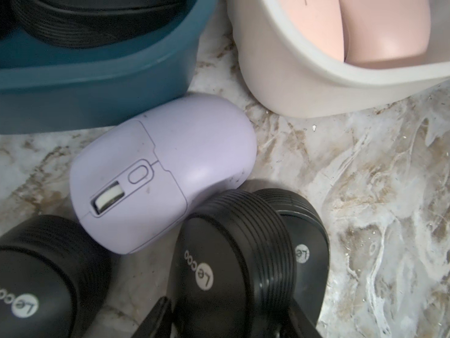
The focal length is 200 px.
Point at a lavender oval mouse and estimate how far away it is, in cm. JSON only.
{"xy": [180, 153], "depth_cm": 9.7}
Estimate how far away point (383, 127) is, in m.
0.158
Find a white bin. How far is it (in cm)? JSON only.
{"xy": [304, 85], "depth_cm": 9.6}
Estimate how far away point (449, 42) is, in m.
0.141
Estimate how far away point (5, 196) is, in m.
0.117
